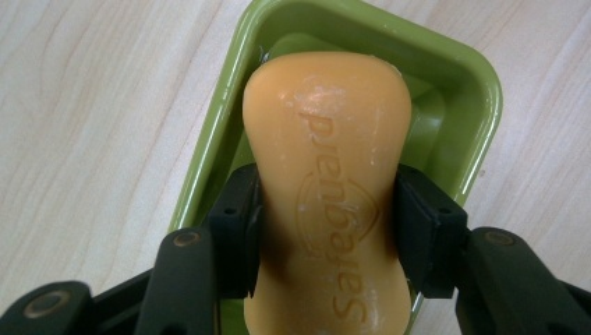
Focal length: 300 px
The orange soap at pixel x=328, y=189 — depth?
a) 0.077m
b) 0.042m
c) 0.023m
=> a) 0.077m
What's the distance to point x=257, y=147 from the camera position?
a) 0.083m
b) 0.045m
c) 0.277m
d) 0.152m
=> a) 0.083m
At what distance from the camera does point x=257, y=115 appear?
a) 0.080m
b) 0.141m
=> a) 0.080m
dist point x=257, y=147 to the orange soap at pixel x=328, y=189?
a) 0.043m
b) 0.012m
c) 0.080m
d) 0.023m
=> d) 0.023m
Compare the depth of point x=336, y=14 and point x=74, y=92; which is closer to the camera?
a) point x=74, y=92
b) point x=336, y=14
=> b) point x=336, y=14
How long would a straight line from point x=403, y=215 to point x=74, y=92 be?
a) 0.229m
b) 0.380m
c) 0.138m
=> c) 0.138m
